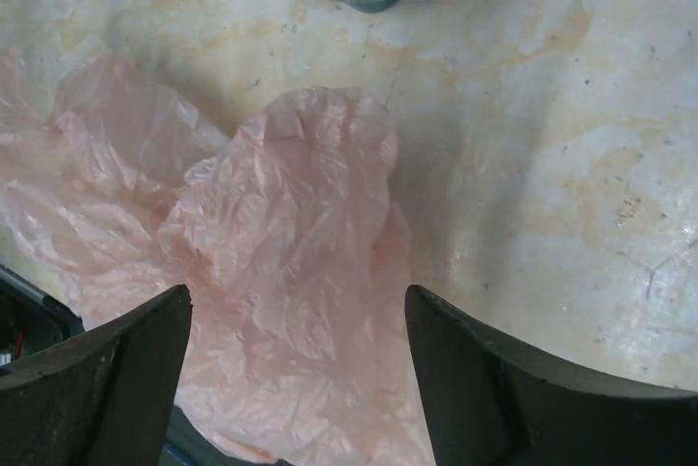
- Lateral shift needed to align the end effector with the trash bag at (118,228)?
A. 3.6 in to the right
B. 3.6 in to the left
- B.
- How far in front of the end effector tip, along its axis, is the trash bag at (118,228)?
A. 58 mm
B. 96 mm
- A.
